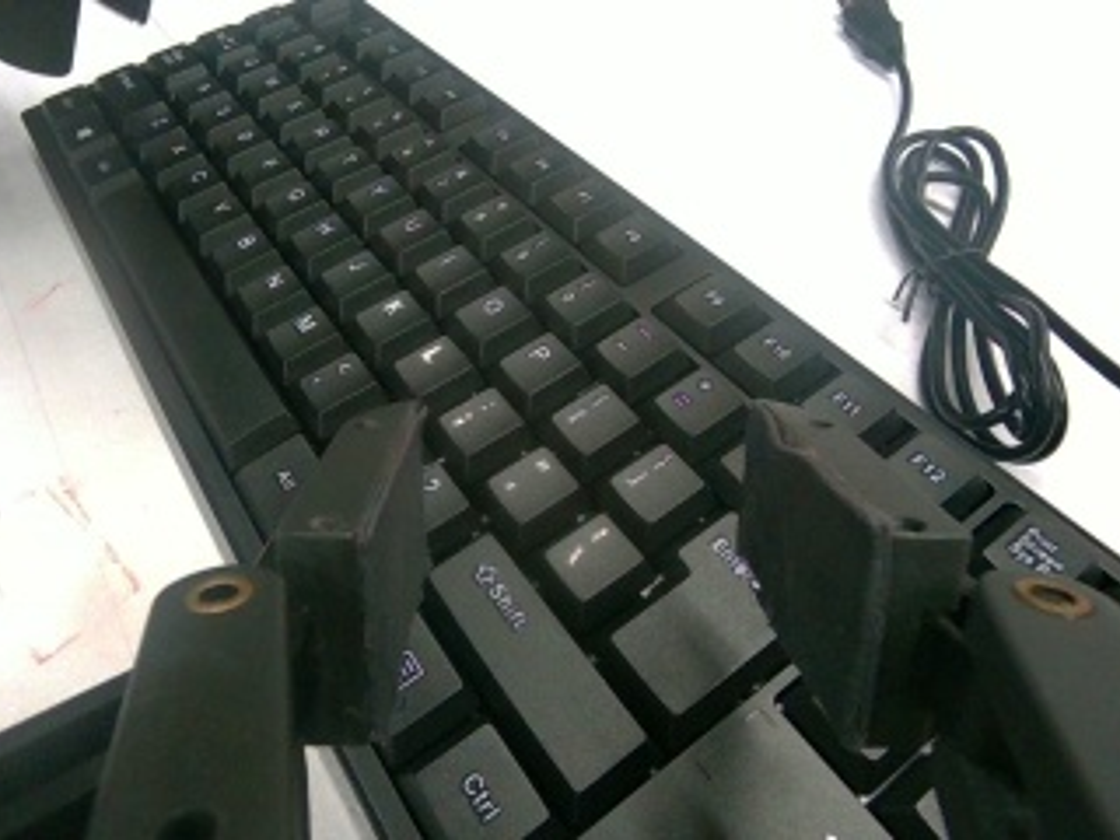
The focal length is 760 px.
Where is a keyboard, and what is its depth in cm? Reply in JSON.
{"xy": [365, 250], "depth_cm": 20.1}
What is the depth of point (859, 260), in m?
0.208
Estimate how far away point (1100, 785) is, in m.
0.048
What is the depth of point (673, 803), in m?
0.114
